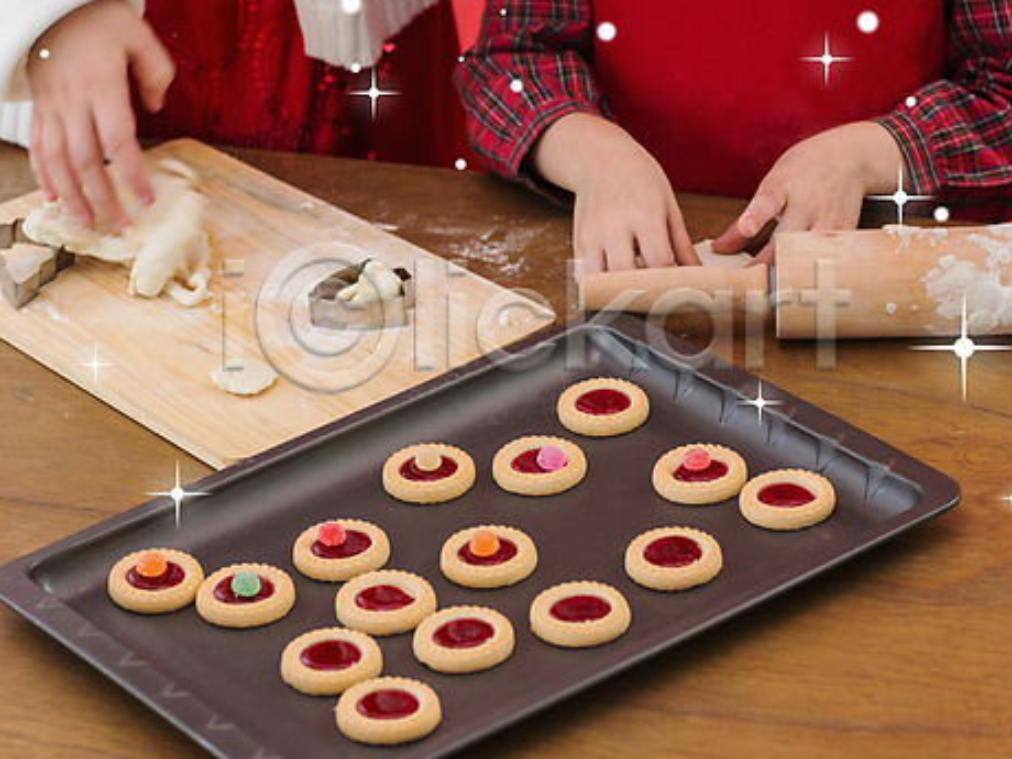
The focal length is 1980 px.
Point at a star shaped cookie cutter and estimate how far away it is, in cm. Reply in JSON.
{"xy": [36, 278], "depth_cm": 133.3}
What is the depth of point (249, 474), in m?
1.14
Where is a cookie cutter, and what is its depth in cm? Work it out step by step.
Pixel: (359, 311)
Endpoints: (311, 304), (414, 300)
Span in pixels = √((414 - 311)² + (304 - 300)²) = 103 px
Actual span ≈ 6.9 cm
Distance = focal length · actual span / span in pixels = 1980 · 6.9 / 103 = 132.6 cm
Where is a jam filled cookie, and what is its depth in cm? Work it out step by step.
Pixel: (388, 711)
Endpoints: (337, 713), (441, 707)
Span in pixels = √((441 - 337)² + (713 - 707)²) = 104 px
Actual span ≈ 5.2 cm
Distance = focal length · actual span / span in pixels = 1980 · 5.2 / 104 = 99.0 cm
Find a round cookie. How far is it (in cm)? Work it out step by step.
Pixel: (331, 661)
Endpoints: (280, 667), (381, 654)
Span in pixels = √((381 - 280)² + (667 - 654)²) = 102 px
Actual span ≈ 5.2 cm
Distance = focal length · actual span / span in pixels = 1980 · 5.2 / 102 = 100.9 cm
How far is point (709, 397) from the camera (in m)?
1.22
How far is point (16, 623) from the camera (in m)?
1.06
